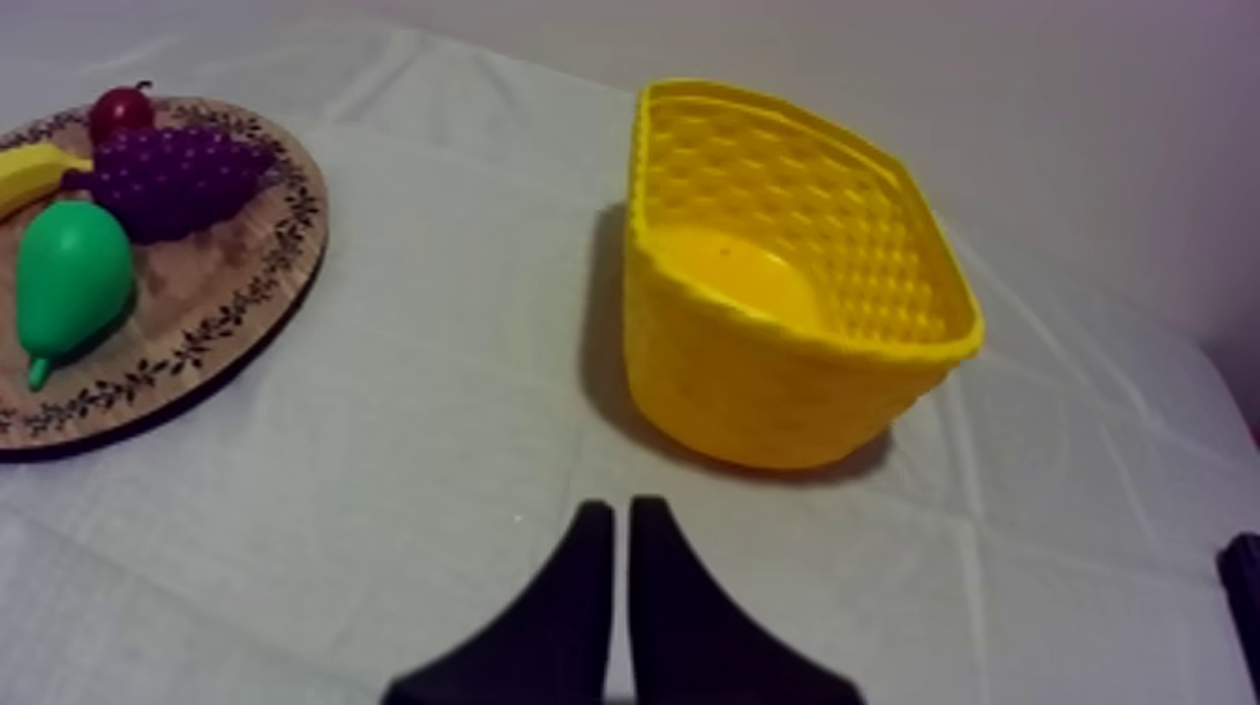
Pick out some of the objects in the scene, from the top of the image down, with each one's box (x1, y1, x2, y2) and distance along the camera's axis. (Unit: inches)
- yellow plastic basket: [624, 79, 984, 469], 18.6 in
- red toy cherry: [88, 81, 156, 144], 13.6 in
- round wooden plate: [0, 98, 328, 459], 12.3 in
- purple toy grapes: [62, 128, 276, 244], 12.5 in
- green toy pear: [15, 201, 133, 390], 9.9 in

